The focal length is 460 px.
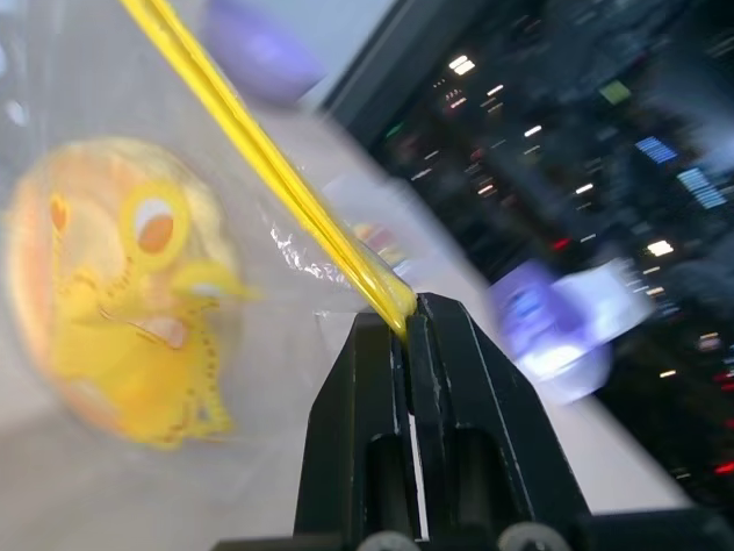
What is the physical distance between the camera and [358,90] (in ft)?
2.93

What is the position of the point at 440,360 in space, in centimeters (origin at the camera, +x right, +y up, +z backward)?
(1.2, -1.3, -7.1)

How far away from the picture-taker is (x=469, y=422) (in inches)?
2.45

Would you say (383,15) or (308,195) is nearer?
(308,195)

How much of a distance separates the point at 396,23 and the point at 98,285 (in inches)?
33.19

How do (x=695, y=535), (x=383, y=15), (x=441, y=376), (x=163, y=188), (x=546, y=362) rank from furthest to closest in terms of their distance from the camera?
1. (x=383, y=15)
2. (x=546, y=362)
3. (x=163, y=188)
4. (x=441, y=376)
5. (x=695, y=535)

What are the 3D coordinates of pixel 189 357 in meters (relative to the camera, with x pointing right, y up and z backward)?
(-0.053, -0.025, -0.136)

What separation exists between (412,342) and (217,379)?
86 mm

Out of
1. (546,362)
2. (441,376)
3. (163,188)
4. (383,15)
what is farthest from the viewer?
(383,15)

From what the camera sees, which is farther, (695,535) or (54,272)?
(54,272)

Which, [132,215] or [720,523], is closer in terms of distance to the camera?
[720,523]

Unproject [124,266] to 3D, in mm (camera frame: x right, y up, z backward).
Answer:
(-68, 2, -128)

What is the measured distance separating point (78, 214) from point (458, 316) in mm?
115

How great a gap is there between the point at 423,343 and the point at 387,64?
3.055ft

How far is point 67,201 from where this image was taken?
133 mm

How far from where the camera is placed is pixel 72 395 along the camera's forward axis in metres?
0.14

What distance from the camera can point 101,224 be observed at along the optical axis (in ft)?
0.42

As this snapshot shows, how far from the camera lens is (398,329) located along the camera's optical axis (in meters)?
0.08

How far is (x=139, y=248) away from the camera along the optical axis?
0.411ft

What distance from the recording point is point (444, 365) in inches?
2.74

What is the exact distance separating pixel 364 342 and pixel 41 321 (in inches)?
4.52

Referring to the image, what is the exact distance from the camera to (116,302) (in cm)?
13.1
